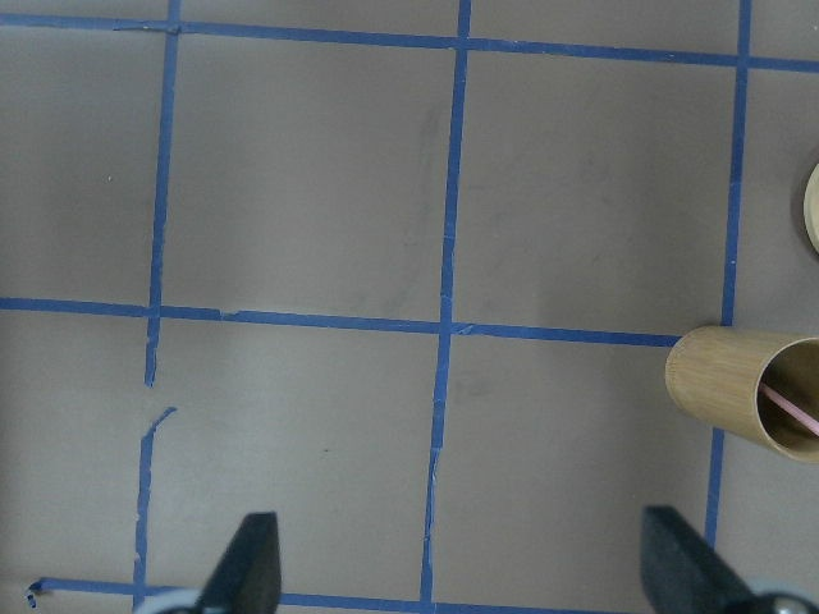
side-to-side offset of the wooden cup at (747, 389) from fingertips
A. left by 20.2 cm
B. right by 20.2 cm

B. right by 20.2 cm

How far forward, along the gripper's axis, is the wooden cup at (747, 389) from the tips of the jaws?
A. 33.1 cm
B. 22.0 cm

B. 22.0 cm

